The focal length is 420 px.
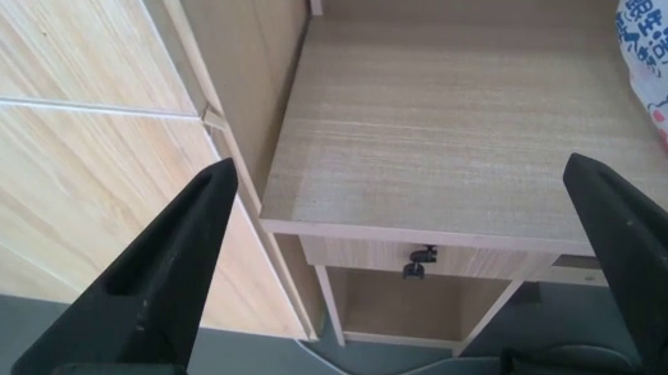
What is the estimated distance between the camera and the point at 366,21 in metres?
0.521

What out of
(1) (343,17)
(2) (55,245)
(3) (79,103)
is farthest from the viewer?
(2) (55,245)

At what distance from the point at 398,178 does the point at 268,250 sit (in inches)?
7.41

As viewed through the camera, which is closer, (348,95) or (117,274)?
(117,274)

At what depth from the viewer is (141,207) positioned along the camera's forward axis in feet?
1.484

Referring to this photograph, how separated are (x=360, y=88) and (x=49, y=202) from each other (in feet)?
1.194

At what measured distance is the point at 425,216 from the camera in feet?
1.207

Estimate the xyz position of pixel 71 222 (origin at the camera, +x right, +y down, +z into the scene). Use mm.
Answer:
(-312, 41, 517)

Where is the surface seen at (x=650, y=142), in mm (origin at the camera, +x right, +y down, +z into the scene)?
(316, -45, 402)

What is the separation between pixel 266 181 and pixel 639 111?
1.304 ft

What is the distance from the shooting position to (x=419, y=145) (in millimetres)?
412

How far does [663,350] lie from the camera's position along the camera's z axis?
0.084 metres

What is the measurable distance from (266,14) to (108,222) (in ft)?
0.979

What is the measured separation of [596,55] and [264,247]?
1.465 feet

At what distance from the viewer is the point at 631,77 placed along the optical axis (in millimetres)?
423

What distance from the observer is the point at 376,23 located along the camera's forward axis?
51.9 cm

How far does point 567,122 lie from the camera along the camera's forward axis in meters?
0.421

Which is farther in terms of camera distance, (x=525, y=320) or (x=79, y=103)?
(x=525, y=320)

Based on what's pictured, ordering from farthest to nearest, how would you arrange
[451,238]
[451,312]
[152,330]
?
1. [451,312]
2. [451,238]
3. [152,330]

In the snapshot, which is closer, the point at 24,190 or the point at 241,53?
the point at 241,53

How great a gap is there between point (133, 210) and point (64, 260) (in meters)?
0.281

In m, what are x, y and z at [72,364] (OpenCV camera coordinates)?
(-0.042, 0.028, 0.070)

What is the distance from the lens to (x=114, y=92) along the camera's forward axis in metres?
0.305
